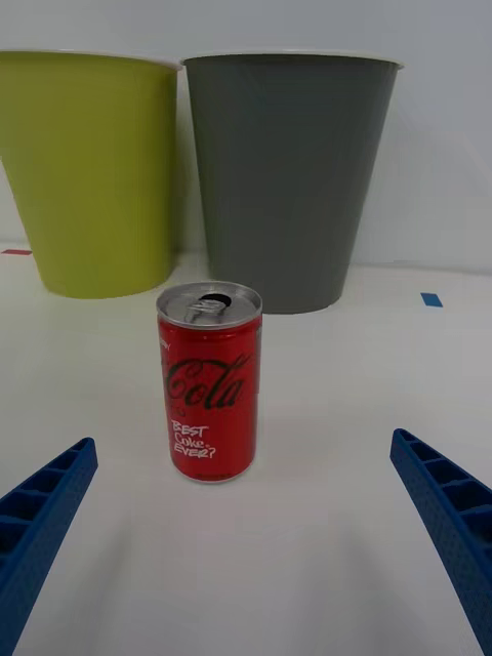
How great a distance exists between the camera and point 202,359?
183 millimetres

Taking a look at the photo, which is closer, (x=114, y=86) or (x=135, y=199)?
(x=114, y=86)

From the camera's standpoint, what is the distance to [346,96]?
1.048 feet

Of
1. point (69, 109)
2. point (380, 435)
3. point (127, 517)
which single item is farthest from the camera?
point (69, 109)

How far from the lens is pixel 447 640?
16.2cm

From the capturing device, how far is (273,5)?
0.44 metres

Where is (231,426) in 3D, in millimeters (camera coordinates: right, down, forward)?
(-5, 49, 207)

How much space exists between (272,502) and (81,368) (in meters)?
0.20

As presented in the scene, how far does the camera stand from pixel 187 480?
0.23 meters

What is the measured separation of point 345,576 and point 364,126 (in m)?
0.34

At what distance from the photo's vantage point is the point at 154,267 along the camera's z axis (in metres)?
0.47

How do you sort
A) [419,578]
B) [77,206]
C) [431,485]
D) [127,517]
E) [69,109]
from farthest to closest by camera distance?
[77,206]
[69,109]
[127,517]
[419,578]
[431,485]

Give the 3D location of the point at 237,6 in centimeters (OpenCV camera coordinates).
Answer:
(-0.5, -36.0, 44.1)

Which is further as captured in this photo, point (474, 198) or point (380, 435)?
point (474, 198)

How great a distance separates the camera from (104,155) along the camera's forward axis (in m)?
0.37

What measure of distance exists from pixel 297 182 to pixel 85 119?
0.20 metres

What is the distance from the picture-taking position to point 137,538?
19.8 centimetres

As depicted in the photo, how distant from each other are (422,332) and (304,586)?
0.942 ft

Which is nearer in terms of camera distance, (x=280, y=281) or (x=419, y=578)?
(x=419, y=578)

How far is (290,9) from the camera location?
0.43m

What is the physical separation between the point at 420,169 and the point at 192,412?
0.46 metres

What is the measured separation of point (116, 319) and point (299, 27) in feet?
1.25

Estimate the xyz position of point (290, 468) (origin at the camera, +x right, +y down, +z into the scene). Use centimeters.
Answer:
(2.9, 8.2, 24.0)
